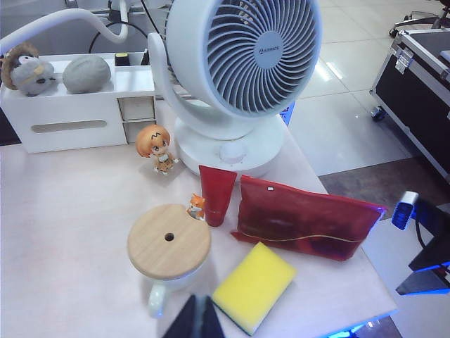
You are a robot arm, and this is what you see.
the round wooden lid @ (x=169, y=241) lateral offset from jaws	left: 3 inches
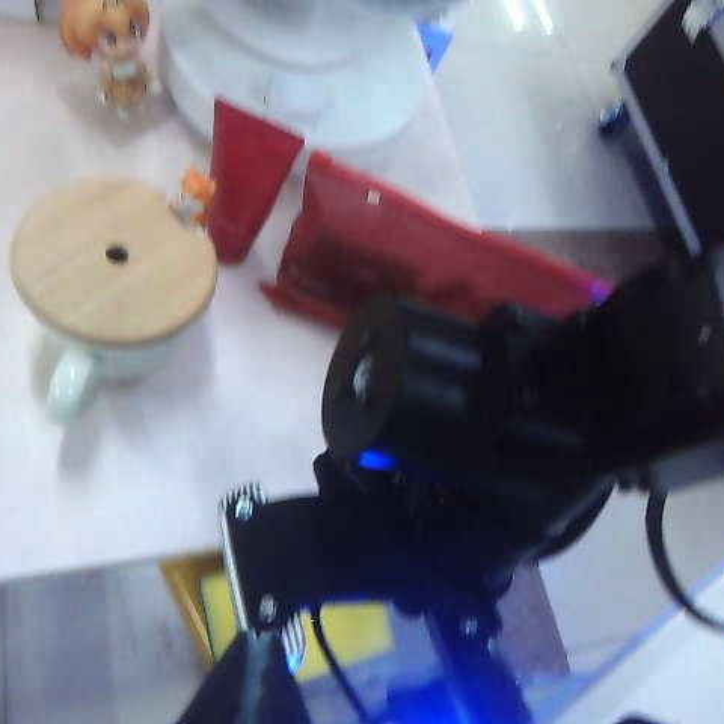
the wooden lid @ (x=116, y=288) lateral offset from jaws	left: 4 inches
